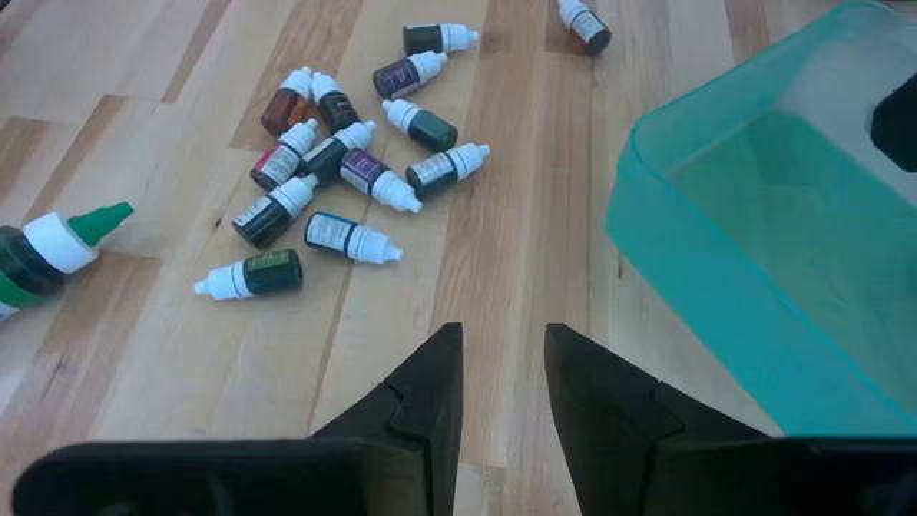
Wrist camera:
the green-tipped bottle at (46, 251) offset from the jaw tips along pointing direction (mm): 99
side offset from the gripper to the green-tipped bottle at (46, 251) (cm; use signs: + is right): -20
